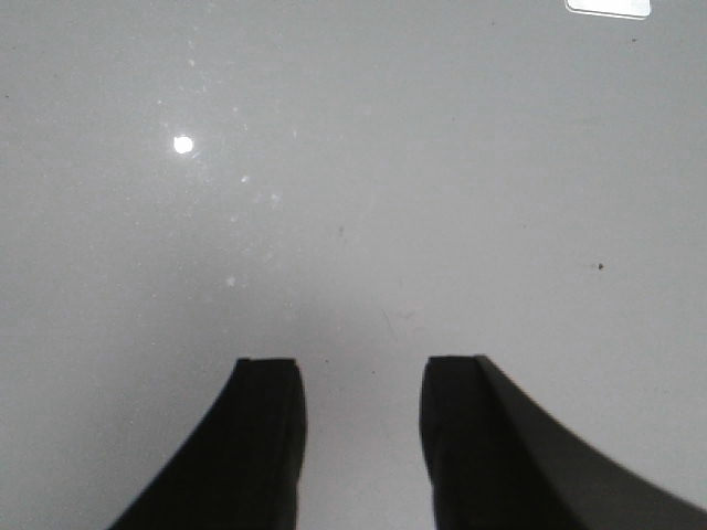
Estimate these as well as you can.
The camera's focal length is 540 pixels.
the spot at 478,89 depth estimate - 35 cm
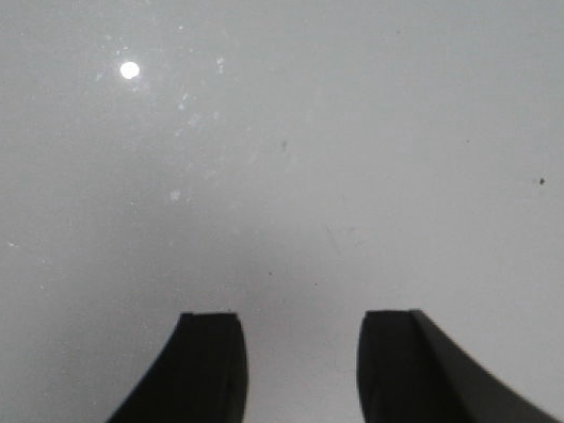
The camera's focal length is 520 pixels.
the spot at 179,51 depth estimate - 32 cm
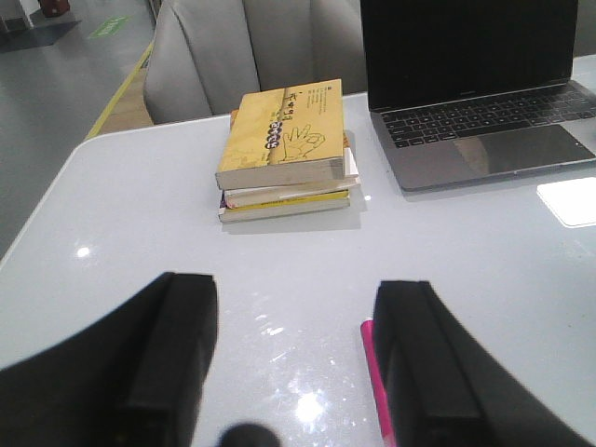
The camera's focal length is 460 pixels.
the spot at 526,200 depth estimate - 49 cm
